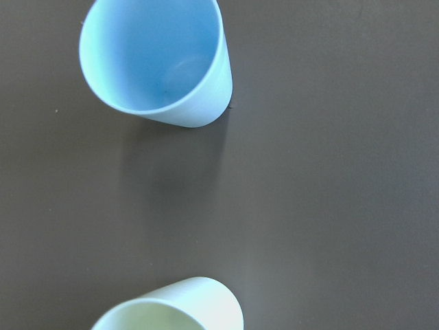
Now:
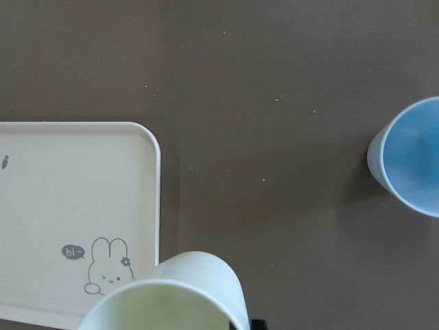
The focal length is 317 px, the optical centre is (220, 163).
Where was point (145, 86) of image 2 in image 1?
out of view
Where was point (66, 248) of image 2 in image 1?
out of view
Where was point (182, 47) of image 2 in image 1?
out of view
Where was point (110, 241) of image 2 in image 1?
out of view
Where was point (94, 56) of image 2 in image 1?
out of view
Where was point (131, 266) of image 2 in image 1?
out of view
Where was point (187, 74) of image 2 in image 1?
out of view
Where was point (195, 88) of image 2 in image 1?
out of view
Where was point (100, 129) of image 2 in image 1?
out of view
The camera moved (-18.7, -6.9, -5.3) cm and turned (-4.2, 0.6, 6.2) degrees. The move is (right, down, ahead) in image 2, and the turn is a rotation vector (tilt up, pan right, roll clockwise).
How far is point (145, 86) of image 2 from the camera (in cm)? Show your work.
Same point in image 1: out of view, so can't triangulate
Depth by eye ≈ 32.8 cm
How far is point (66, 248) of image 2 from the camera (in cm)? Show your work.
Same point in image 1: out of view, so can't triangulate
Depth by eye ≈ 34.8 cm
